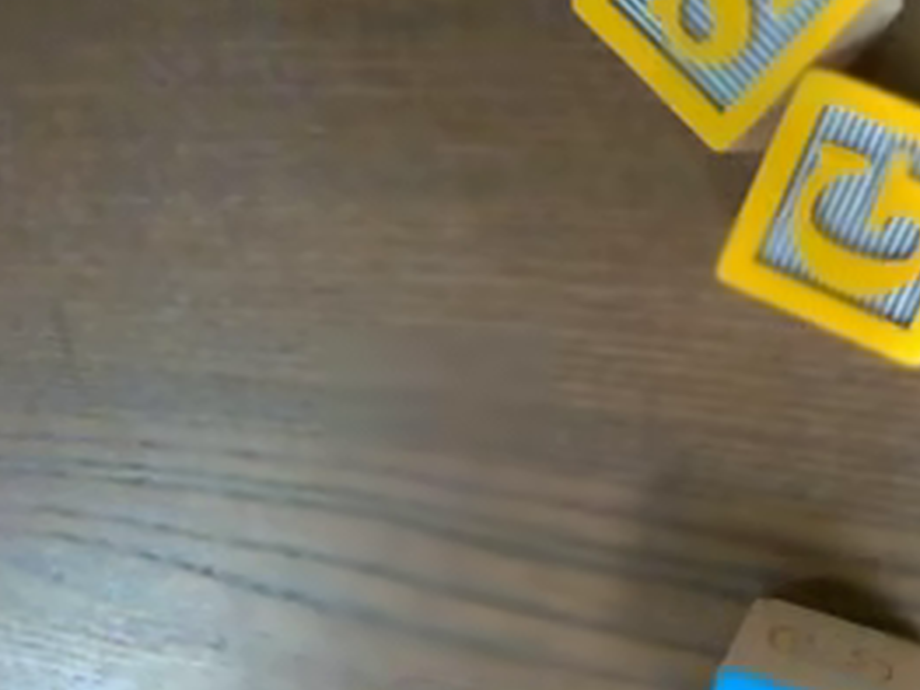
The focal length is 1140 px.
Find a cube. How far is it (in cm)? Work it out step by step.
Location: (879, 194)
Edges: (821, 327), (919, 111)
Apparent size = sqrt((919 - 821)**2 + (327 - 111)**2) = 237 px
Physical size ~ 3.0 cm
Depth = focal length * physical size / apparent size = 1140 * 3.0 / 237 = 14.4 cm
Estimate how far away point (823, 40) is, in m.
0.143
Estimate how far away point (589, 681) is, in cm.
20.8
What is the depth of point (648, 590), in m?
0.200
